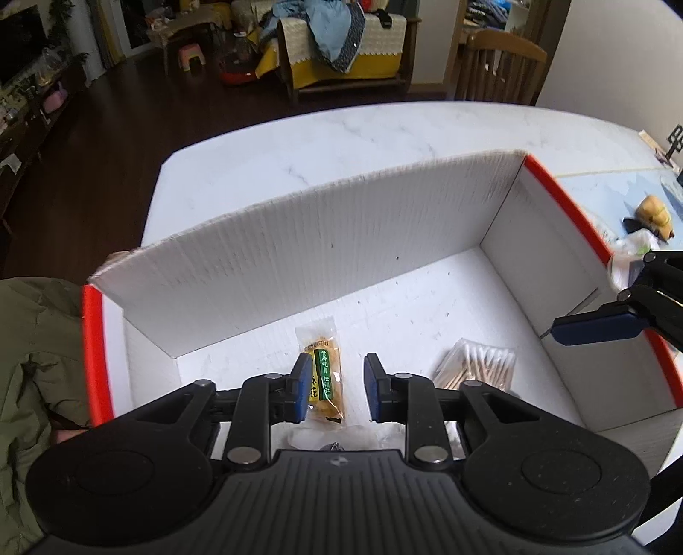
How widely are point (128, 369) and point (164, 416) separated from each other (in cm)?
7.1

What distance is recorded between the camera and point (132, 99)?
188.9 cm

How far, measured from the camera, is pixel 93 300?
0.386 ft

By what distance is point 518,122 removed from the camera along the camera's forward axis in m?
0.41

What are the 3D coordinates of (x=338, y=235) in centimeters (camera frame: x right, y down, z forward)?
(0.0, -2.8, 18.1)

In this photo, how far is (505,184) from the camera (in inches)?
7.87

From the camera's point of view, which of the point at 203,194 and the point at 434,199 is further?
the point at 203,194

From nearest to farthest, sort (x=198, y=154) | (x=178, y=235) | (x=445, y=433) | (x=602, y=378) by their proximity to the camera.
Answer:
(x=445, y=433)
(x=178, y=235)
(x=602, y=378)
(x=198, y=154)

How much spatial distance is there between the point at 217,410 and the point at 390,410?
55 millimetres

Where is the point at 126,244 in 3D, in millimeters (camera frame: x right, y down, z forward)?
(-901, -174, 1140)

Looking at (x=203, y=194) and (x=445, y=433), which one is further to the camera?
(x=203, y=194)

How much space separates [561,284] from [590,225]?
52 mm

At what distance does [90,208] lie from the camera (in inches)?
49.44

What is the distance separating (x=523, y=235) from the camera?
0.21 meters

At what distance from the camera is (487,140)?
1.193 ft

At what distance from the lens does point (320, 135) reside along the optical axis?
0.35 meters

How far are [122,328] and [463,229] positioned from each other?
235 millimetres
